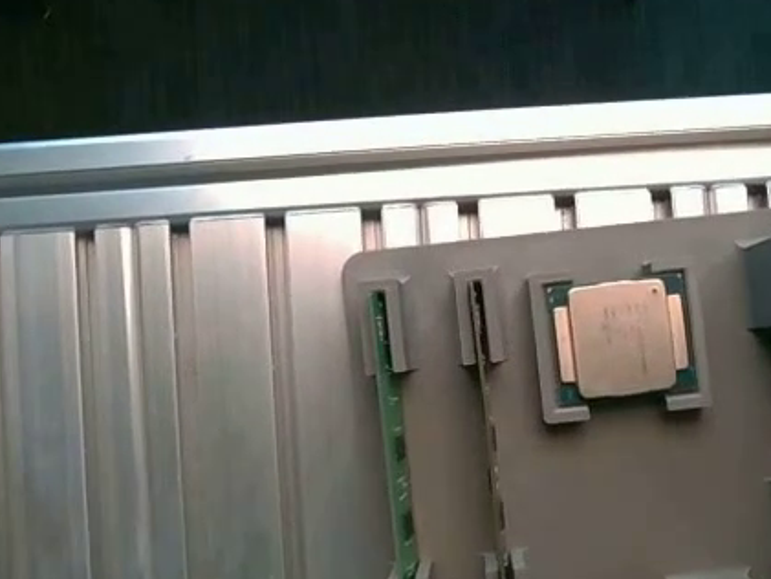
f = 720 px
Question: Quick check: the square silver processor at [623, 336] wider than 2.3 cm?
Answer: Yes

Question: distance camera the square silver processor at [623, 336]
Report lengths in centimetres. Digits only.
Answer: 27.4

